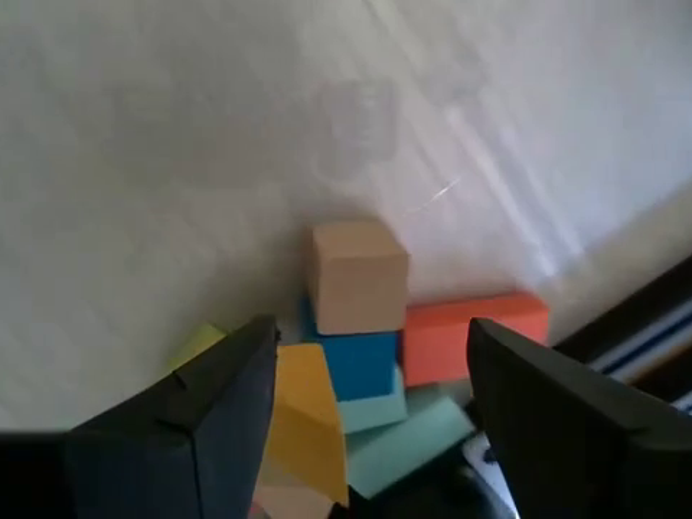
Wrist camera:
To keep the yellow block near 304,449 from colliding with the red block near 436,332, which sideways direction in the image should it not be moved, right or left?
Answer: right
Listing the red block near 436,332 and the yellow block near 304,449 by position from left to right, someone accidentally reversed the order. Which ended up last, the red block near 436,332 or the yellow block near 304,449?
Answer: the yellow block
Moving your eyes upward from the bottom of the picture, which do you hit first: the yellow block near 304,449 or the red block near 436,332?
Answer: the yellow block
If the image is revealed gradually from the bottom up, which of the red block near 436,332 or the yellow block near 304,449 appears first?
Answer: the yellow block
